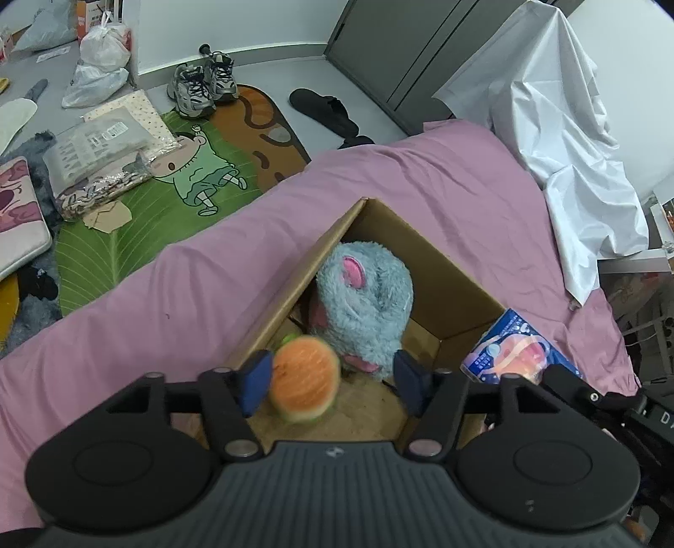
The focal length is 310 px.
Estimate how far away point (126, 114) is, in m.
0.678
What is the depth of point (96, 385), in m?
0.169
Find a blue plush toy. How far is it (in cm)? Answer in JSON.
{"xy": [367, 295], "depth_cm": 21.1}
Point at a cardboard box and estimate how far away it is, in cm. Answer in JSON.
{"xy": [426, 249], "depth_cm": 21.8}
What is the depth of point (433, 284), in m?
0.235
